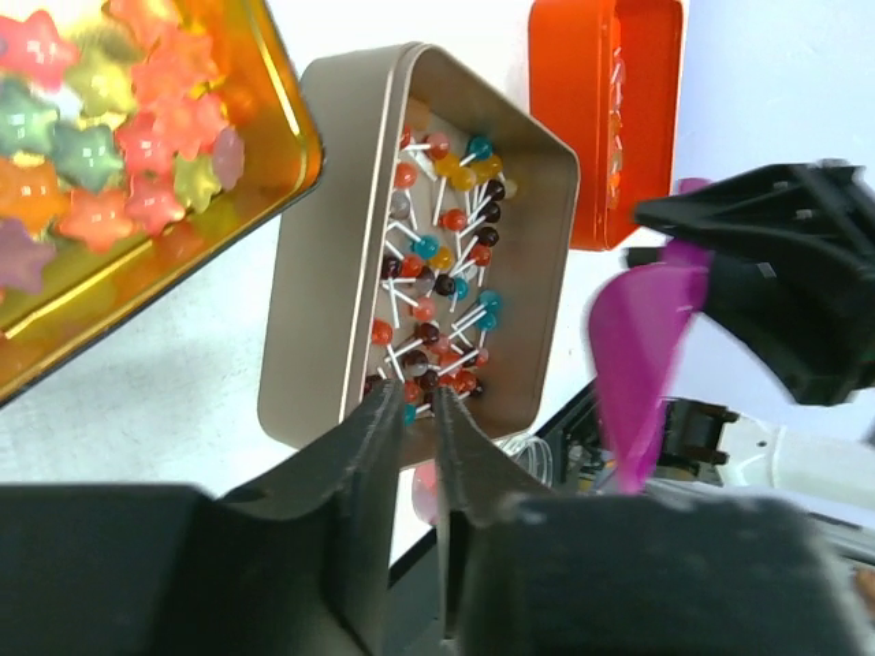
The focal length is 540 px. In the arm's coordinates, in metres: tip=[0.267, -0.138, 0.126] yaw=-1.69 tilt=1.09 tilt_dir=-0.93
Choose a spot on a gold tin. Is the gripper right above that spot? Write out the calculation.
Gold tin: pixel (332, 233)
Going straight down, the gripper lands at: (197, 337)
Offset right in the picture ≈ 0.042 m
Offset up in the picture ≈ 0.041 m
Picture right, in the arm's axes = (cos(yaw), sin(yaw)) = (cos(-1.69), sin(-1.69)) = (-0.119, -0.993)
Picture up, in the arm's axes = (-sin(yaw), cos(yaw)) = (0.993, -0.119)
Move = offset right · picture right + offset up · picture up = 0.042 · (-0.119, -0.993) + 0.041 · (0.993, -0.119) = (0.036, -0.047) m
New position = tip + move = (0.267, -0.138) + (0.036, -0.047) = (0.303, -0.185) m
Length of the move = √(0.036² + (-0.047)²) = 0.059 m
Lined up (within 0.02 m)? 0.059 ≥ 0.02, so no
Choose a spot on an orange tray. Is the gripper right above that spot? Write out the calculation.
Orange tray: pixel (576, 34)
Going straight down, the gripper lands at: (197, 337)
Offset right in the picture ≈ 0.259 m
Offset up in the picture ≈ 0.165 m
Picture right, in the arm's axes = (cos(yaw), sin(yaw)) = (cos(-1.69), sin(-1.69)) = (-0.119, -0.993)
Picture up, in the arm's axes = (-sin(yaw), cos(yaw)) = (0.993, -0.119)
Move = offset right · picture right + offset up · picture up = 0.259 · (-0.119, -0.993) + 0.165 · (0.993, -0.119) = (0.133, -0.277) m
New position = tip + move = (0.267, -0.138) + (0.133, -0.277) = (0.400, -0.415) m
Length of the move = √(0.133² + (-0.277)²) = 0.307 m
Lined up (within 0.02 m)? 0.307 ≥ 0.02, so no
